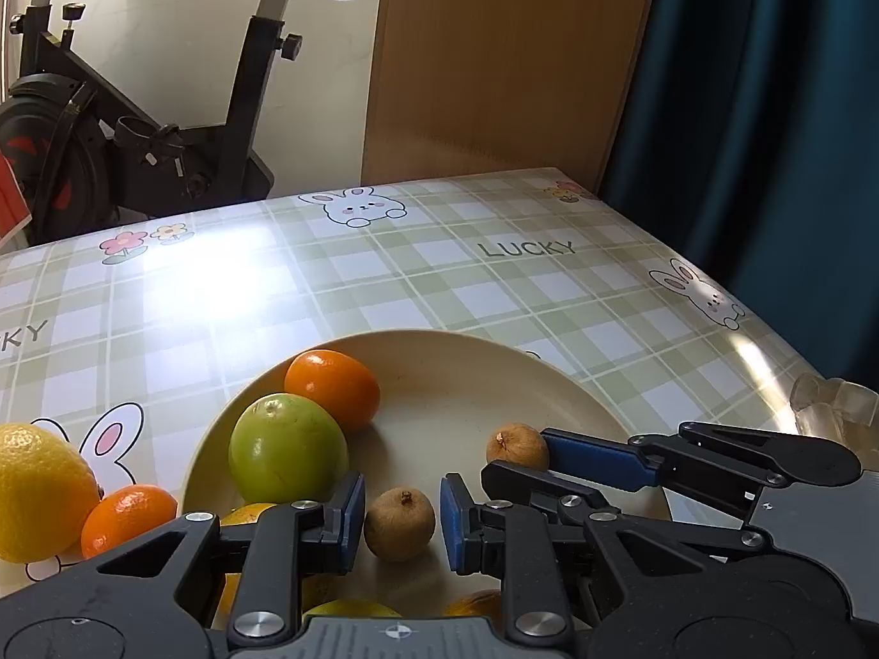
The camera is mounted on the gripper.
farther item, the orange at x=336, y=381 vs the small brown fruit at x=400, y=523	The orange.
